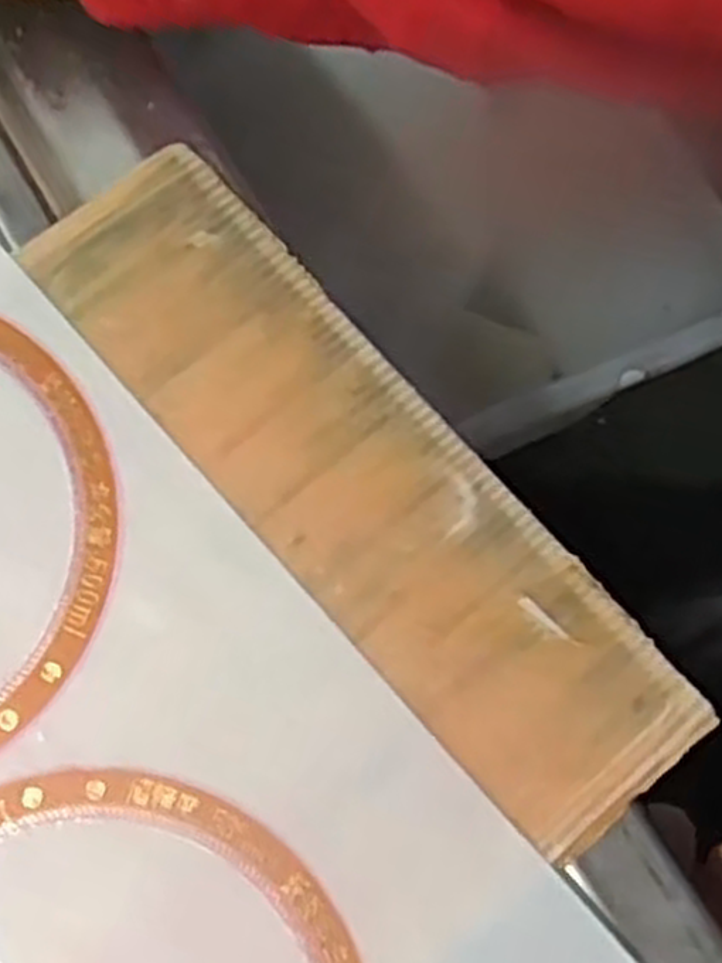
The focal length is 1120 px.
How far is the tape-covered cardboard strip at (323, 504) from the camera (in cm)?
30.9
